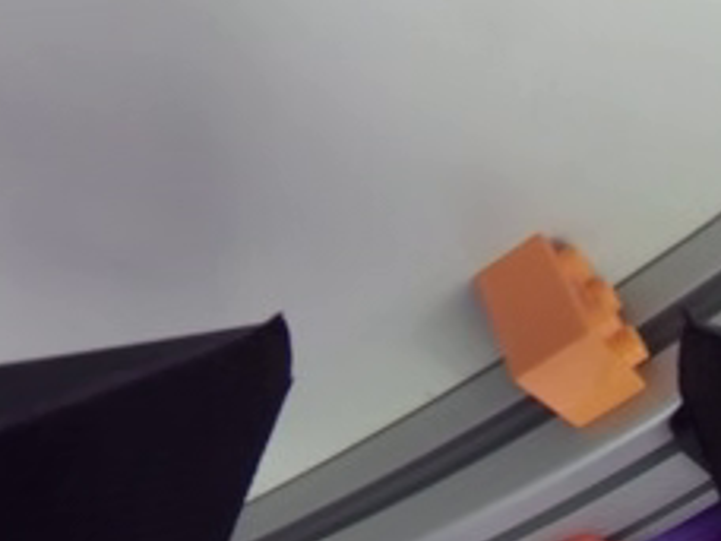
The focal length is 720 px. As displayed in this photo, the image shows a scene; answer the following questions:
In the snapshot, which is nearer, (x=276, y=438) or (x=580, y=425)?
(x=580, y=425)

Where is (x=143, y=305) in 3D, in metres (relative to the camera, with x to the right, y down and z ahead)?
(-0.049, 0.009, 0.159)

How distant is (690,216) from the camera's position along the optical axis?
0.533ft

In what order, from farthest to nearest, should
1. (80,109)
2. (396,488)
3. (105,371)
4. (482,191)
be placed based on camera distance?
(396,488) > (482,191) > (80,109) > (105,371)

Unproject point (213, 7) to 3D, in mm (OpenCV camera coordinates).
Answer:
(-26, -43, 113)

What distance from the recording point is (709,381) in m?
0.096

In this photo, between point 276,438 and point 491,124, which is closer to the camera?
point 491,124

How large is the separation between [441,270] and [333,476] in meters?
0.080

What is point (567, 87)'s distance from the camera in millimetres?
132

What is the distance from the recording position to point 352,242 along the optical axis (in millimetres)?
153

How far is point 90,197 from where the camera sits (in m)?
0.137

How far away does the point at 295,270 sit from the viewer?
157mm

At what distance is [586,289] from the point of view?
0.505 ft

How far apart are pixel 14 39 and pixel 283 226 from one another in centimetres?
6.5

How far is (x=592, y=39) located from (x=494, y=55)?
0.020 m

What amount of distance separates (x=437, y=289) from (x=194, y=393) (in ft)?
0.300

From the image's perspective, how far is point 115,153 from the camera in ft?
0.427

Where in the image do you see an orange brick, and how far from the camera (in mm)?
[561,324], 143 mm
